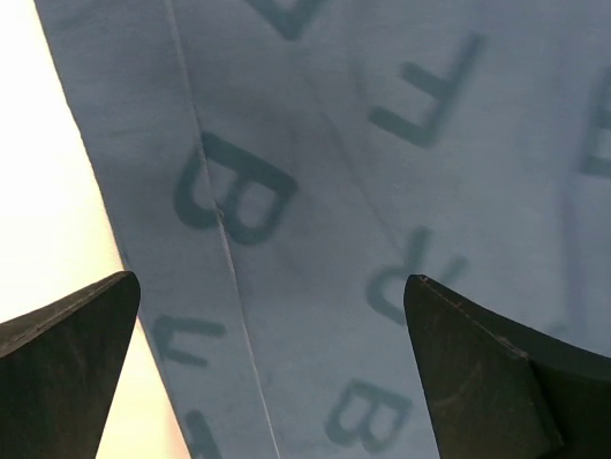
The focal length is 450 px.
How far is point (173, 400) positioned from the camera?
9.92 inches

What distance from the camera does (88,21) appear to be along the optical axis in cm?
16.5

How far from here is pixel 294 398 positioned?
10.60 inches

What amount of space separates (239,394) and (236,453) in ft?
0.161

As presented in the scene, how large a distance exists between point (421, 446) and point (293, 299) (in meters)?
0.162

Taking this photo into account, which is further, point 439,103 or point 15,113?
point 439,103

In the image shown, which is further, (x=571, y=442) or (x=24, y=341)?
(x=24, y=341)

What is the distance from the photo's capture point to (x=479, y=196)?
0.232 meters

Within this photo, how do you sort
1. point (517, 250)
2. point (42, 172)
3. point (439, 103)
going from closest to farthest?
point (42, 172), point (439, 103), point (517, 250)

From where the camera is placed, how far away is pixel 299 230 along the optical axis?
22.0cm

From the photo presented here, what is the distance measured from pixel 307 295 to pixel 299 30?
0.421ft

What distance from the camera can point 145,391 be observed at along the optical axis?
246mm

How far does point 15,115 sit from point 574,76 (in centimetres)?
24.9

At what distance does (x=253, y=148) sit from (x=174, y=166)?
0.116 ft

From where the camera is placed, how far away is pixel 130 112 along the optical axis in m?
0.182

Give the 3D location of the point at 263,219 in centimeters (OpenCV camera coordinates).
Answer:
(-2.0, -0.5, 21.4)

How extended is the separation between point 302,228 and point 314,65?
7.6 cm

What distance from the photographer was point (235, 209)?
20.9cm

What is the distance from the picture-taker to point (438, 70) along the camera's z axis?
200mm

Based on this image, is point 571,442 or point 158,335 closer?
point 571,442

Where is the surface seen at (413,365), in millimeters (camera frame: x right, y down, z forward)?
(66, 83, 276)

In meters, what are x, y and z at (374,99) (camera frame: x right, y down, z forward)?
(0.030, -0.057, 0.200)

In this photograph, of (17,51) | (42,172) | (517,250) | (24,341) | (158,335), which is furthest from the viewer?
(517,250)
